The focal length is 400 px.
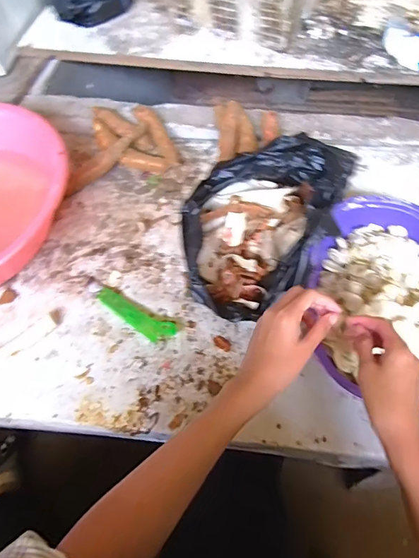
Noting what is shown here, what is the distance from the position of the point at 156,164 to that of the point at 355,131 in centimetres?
40.4

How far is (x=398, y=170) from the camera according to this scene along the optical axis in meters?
0.69

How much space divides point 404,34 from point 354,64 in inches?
4.46

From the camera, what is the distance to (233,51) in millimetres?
869

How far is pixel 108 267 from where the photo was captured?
0.67 m

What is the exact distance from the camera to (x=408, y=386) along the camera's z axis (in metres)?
0.34

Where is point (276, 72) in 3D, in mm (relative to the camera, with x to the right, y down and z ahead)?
(151, -468, 843)

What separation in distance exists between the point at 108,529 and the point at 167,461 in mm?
63

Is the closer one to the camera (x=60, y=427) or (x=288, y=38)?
(x=60, y=427)

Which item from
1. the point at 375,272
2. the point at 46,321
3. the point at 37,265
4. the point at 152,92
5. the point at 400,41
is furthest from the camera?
the point at 152,92

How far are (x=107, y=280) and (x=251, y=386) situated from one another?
35.2 cm

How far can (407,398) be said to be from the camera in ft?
1.12

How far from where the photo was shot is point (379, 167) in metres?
0.71

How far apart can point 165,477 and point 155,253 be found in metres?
0.38

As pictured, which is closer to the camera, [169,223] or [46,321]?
[46,321]

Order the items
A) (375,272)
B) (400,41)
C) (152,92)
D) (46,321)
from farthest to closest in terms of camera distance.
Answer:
(152,92)
(400,41)
(46,321)
(375,272)

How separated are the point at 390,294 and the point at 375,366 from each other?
17.8cm

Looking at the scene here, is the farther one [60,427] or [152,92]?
[152,92]

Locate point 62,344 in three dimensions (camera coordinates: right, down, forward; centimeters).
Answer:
(-21.1, 9.1, 61.2)

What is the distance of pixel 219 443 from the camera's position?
1.252ft

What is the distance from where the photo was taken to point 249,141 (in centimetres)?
72.8

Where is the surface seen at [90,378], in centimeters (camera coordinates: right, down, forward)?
(-16.2, 13.5, 58.7)

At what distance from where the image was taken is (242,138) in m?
0.73
